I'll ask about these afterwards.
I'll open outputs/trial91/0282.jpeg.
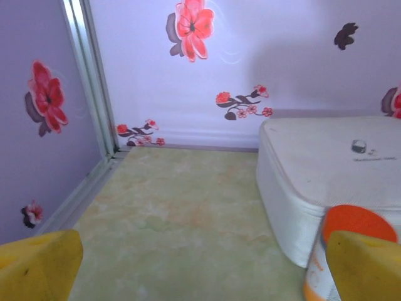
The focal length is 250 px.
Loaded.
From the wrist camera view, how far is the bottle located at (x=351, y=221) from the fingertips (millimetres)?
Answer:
167 mm
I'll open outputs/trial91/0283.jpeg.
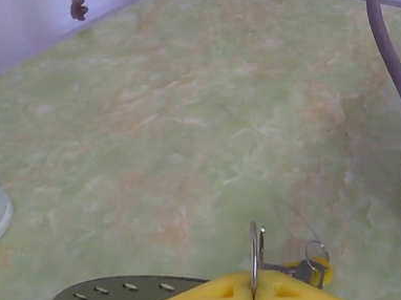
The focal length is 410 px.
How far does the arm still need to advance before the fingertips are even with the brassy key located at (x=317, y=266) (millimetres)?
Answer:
152 mm
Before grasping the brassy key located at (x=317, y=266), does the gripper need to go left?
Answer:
no
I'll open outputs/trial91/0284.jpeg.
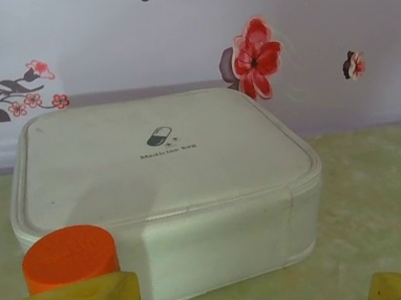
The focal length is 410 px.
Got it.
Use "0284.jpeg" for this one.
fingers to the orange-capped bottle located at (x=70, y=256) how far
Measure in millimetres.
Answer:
181 mm
